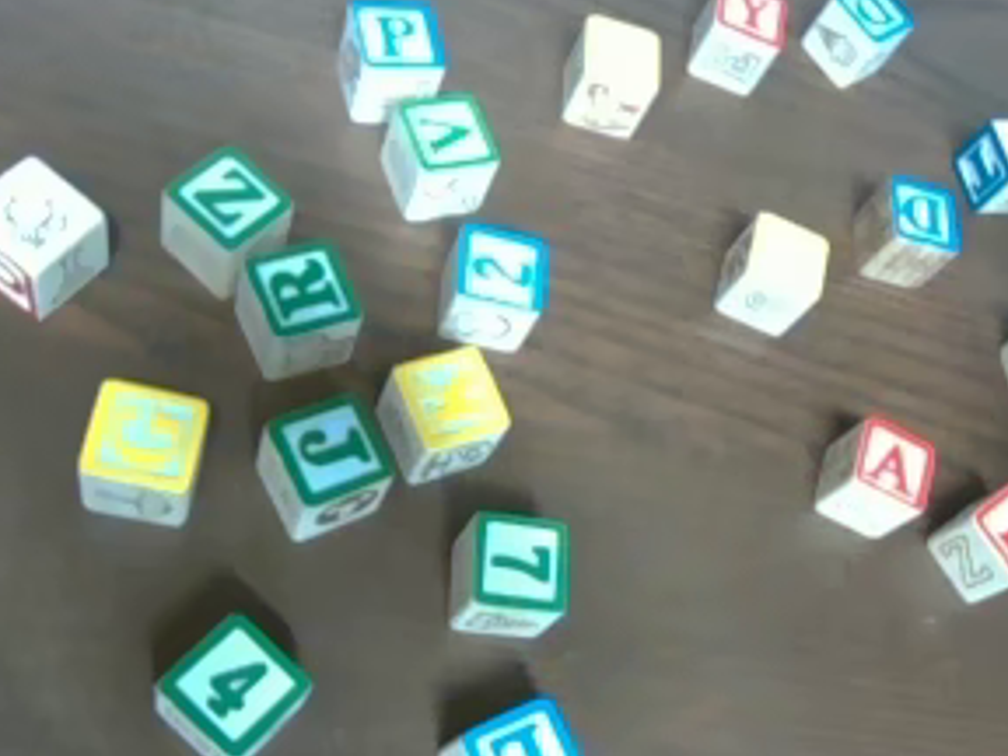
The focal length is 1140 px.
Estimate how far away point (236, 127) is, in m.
0.40
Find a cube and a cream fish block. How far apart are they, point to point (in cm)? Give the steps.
Cube: pixel (145, 421), depth: about 32.2 cm
Cream fish block: pixel (775, 260), depth: about 42.3 cm
Difference across the image: about 20.7 cm
Depth difference = 42.3 - 32.2 = 10.1 cm
Distance = sqrt(difference across the image^2 + depth difference^2) = sqrt(20.7^2 + 10.1^2) = 23.0 cm
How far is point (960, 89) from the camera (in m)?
0.54
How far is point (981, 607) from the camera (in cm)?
43.5
